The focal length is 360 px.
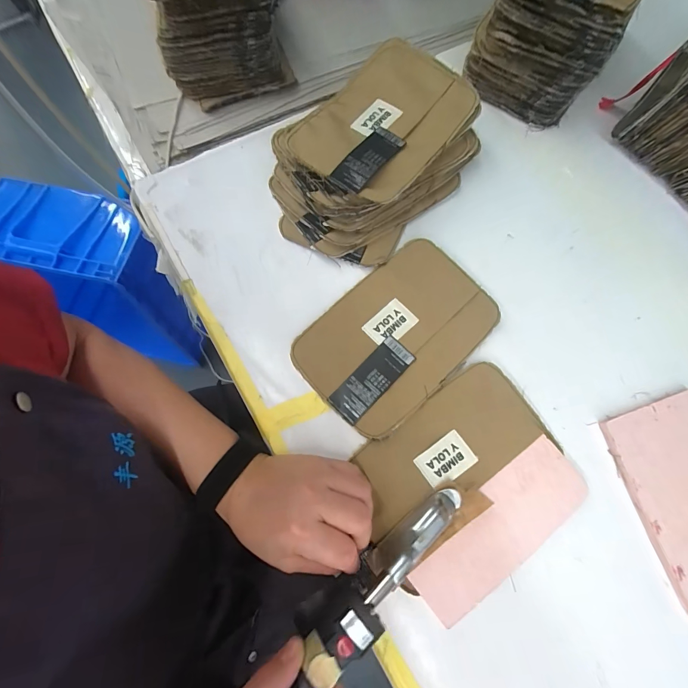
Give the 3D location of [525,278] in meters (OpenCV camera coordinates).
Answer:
(0.201, -0.072, 0.395)

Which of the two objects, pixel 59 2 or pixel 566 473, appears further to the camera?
pixel 59 2

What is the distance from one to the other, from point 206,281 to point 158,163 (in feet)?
0.614

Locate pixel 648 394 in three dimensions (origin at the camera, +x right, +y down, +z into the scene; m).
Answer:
(0.306, 0.051, 0.357)

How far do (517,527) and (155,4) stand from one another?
61.5cm

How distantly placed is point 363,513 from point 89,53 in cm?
66.9

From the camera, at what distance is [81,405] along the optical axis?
240mm

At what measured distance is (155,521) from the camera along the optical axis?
23.6cm

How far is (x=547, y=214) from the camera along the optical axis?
415 mm

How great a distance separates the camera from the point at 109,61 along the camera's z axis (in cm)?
47.2

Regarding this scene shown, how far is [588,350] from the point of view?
373 millimetres

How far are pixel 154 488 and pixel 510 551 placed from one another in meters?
0.294

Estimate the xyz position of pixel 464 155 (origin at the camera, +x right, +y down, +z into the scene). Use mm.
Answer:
(133, -209, 394)

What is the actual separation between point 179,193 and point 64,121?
1.847m

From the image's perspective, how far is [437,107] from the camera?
1.245 feet

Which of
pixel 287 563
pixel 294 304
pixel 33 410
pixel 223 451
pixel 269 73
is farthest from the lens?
pixel 269 73

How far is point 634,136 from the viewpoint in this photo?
41.2 cm

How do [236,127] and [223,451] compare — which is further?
[236,127]

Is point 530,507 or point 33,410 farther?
point 530,507

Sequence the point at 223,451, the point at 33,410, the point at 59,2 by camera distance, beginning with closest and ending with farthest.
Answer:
the point at 33,410 < the point at 223,451 < the point at 59,2

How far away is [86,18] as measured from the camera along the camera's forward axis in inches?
19.17

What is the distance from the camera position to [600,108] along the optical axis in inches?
18.02

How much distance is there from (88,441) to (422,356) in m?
0.275
